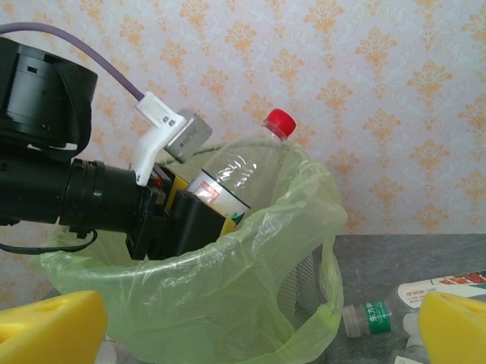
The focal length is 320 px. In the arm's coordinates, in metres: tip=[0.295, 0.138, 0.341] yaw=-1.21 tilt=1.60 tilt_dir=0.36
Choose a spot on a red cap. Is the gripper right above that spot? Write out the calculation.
Red cap: pixel (280, 123)
Spot straight below the gripper: below the image
Gap right in the image ≈ 0.018 m
Gap up in the image ≈ 0.265 m
Image right, in the arm's axes = (cos(yaw), sin(yaw)) = (cos(-1.21), sin(-1.21)) = (0.353, -0.936)
Image up, in the arm's axes = (-sin(yaw), cos(yaw)) = (0.936, 0.353)
Move = gap right × image right + gap up × image up = 0.018 × (0.353, -0.936) + 0.265 × (0.936, 0.353) = (0.254, 0.077) m
Goal = tip + move = (0.295, 0.138) + (0.254, 0.077) = (0.549, 0.215) m
Length of the move = √(0.254² + 0.077²) = 0.265 m
Lined up (within 0.02 m)? 0.265 ≥ 0.02, so no
